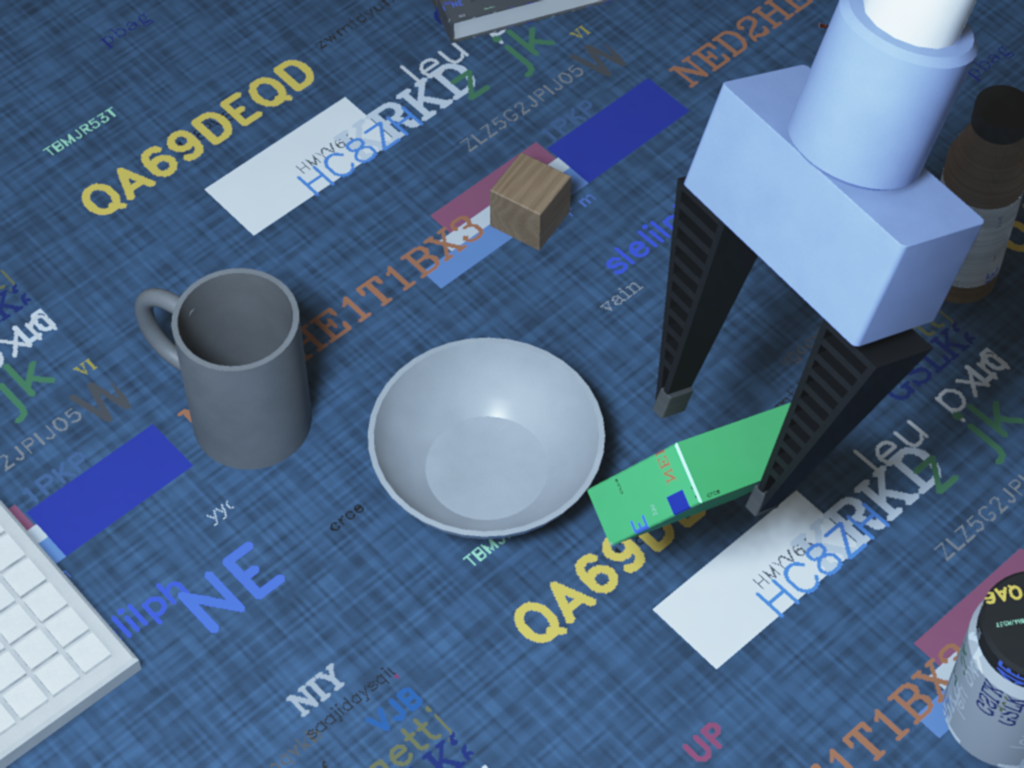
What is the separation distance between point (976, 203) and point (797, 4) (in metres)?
0.257

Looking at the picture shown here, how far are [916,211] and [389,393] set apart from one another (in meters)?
0.360

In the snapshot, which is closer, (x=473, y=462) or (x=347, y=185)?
(x=473, y=462)

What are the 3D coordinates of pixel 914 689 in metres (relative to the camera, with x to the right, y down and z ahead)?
(0.203, 0.154, 1.116)

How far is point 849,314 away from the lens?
91.8cm

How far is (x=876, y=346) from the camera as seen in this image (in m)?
0.936

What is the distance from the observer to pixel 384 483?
1.141 meters

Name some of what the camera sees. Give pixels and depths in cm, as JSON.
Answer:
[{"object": "mug", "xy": [236, 333], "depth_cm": 119.0}, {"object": "bottle", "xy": [988, 184], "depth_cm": 116.8}]

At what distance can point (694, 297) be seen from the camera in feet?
3.310

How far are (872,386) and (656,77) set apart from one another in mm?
450

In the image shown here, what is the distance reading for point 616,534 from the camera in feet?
3.438

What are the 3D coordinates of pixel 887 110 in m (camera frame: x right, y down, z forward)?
(0.150, -0.109, 0.883)

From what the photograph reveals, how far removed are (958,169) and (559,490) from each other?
0.892ft

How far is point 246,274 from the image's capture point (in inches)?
45.17

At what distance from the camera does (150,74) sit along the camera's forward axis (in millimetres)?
1349

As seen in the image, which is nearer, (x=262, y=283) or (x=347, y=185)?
(x=262, y=283)

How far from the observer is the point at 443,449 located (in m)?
1.191

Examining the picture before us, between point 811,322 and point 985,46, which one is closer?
point 811,322
